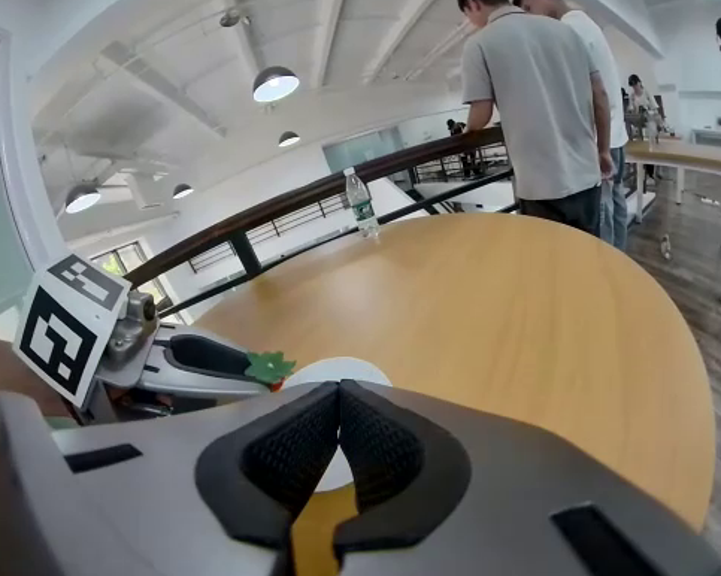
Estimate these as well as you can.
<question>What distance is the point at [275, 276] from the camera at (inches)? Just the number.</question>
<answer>27.6</answer>
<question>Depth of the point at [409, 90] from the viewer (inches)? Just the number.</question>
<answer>184.2</answer>
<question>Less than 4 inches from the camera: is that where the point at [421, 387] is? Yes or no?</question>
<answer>No.</answer>
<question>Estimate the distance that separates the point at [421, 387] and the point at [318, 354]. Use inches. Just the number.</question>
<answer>6.1</answer>
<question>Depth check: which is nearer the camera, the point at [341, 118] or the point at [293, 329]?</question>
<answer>point at [293, 329]</answer>
